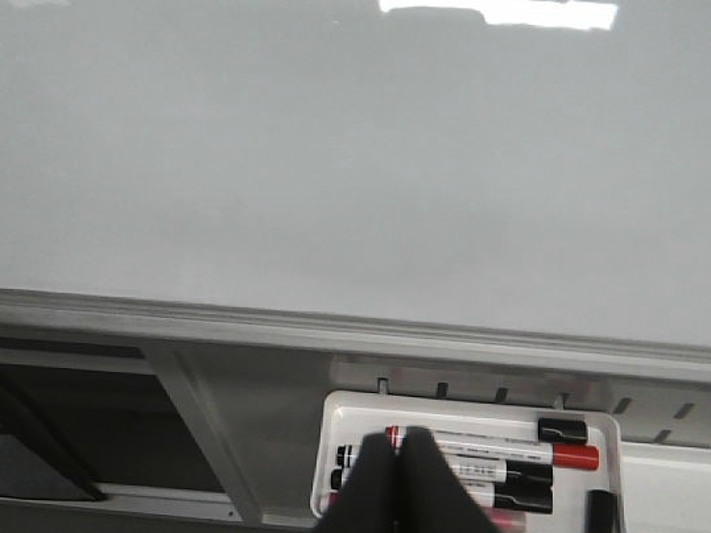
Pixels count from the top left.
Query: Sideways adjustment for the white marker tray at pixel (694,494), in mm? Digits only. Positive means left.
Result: -211
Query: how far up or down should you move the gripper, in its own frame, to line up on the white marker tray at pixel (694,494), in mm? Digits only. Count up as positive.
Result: -217
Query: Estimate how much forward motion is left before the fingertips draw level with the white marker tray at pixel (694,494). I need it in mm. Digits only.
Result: 282
